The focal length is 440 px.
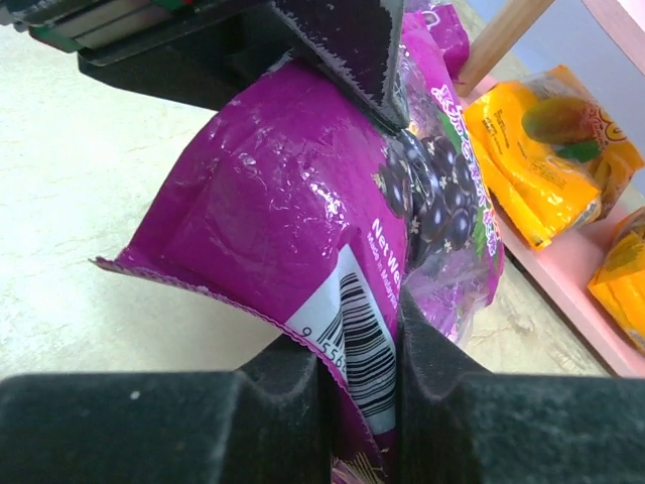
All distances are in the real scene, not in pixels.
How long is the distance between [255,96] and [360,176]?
0.028m

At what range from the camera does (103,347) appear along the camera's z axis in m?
0.242

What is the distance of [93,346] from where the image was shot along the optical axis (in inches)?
9.47

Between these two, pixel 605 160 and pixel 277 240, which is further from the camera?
pixel 605 160

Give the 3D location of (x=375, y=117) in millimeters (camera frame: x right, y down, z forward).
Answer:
(15, -34, 120)

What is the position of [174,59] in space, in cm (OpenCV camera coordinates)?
(-2.8, -3.5, 8.8)

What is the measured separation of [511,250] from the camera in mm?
372

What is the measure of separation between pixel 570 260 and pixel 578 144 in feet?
0.350

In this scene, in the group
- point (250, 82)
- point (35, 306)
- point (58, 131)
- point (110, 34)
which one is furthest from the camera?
point (58, 131)

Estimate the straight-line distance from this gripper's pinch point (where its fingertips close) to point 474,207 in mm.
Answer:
52

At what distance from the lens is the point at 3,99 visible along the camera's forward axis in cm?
28.2

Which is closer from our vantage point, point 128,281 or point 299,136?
point 299,136

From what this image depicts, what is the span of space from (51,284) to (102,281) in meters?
0.023

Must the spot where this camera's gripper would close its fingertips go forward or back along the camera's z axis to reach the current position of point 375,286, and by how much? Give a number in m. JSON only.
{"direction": "back", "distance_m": 0.056}

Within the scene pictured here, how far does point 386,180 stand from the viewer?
11.1cm

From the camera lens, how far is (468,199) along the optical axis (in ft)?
0.502

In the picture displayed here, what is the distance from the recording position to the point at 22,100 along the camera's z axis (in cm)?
28.6

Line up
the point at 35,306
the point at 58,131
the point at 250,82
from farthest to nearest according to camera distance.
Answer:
the point at 58,131
the point at 35,306
the point at 250,82

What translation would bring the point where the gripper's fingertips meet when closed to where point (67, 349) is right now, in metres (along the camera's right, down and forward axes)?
(-0.144, 0.037, 0.087)

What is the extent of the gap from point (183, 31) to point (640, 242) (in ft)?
1.276

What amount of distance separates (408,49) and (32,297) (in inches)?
8.74

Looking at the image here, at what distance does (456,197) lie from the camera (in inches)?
5.79

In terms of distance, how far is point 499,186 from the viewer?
347 mm

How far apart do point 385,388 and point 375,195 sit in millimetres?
44

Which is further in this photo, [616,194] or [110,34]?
[616,194]

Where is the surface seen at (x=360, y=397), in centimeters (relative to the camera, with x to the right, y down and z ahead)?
(0.8, 3.3, 9.1)

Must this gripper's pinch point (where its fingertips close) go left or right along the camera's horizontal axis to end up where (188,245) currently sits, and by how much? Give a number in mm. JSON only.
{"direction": "left", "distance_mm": 40}
